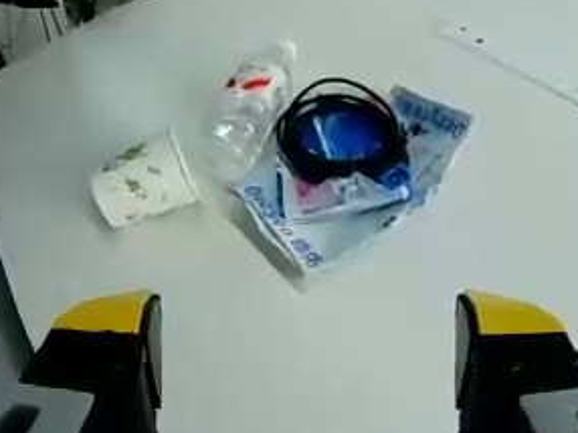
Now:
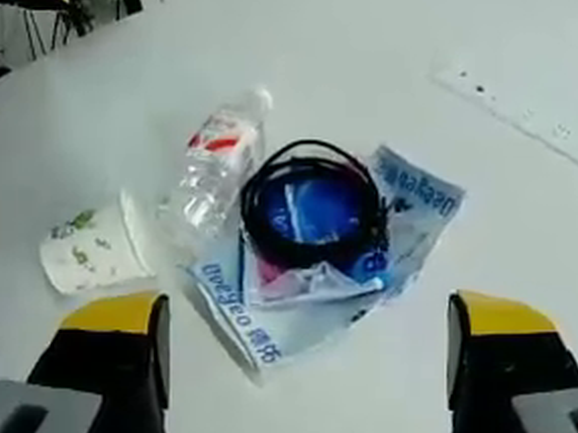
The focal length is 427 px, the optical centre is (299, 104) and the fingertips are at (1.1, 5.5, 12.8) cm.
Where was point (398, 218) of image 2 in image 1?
[416, 141]
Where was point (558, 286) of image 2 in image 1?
[559, 215]
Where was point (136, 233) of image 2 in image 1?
[184, 161]
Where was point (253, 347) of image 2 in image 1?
[297, 253]
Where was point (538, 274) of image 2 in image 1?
[542, 205]
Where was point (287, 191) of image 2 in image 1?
[316, 122]
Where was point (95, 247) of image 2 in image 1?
[148, 175]
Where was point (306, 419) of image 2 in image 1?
[347, 318]
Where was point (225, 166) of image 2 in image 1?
[261, 102]
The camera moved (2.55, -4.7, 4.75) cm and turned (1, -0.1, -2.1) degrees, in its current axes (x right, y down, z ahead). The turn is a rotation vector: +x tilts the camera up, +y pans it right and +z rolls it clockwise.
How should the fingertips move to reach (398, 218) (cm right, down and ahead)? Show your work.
Match in image 1: (416, 141)
Lens distortion: small
Without the rotation = (416, 141) rotated by (-1, 0.1, 2.1) degrees = (415, 153)
Disparity in y = 153 - 218 = -65 px
Pixels from centre = 153 - 104 = 49 px
Depth = (focal length * move down - pixels from centre * move ahead) / disparity = (427 * (-4.7) - 49 * 4.75) / (-65) = (-2006.9 - 232.75) / (-65) = -2239.65 / (-65) = 34.5 cm
Right of the camera: about 8.3 cm
Down from the camera: about 9.6 cm
Offset = (right, down, depth) - fingertips = (8.3, 9.6, 34.5) - (1.1, 5.5, 12.8) = (7.2, 4.1, 21.7) cm
Between the fingers? no
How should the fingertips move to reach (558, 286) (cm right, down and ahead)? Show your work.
Match in image 1: (559, 215)
Lens distortion: too large to triangulate
Estimated depth: about 27.6 cm
Right of the camera: about 21.0 cm
Down from the camera: about 14.7 cm
Offset = (right, down, depth) - fingertips = (21.0, 14.7, 27.6) - (1.1, 5.5, 12.8) = (19.9, 9.2, 14.8) cm
Between the fingers? no
